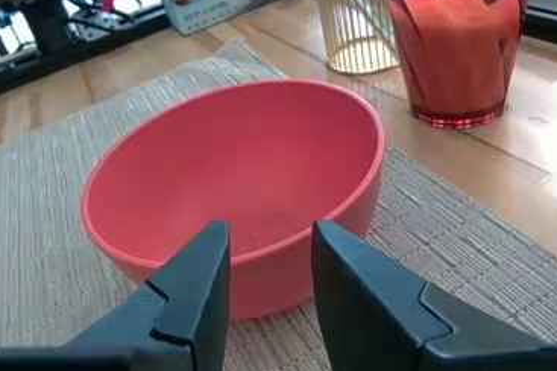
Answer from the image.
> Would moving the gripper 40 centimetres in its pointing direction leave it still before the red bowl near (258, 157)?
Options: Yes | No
No
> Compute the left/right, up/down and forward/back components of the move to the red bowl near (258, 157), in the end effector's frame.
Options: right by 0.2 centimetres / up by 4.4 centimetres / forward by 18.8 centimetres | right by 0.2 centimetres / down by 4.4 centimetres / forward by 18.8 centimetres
right by 0.2 centimetres / down by 4.4 centimetres / forward by 18.8 centimetres
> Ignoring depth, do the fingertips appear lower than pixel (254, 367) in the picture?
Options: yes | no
no
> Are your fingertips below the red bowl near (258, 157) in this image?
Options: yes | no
yes
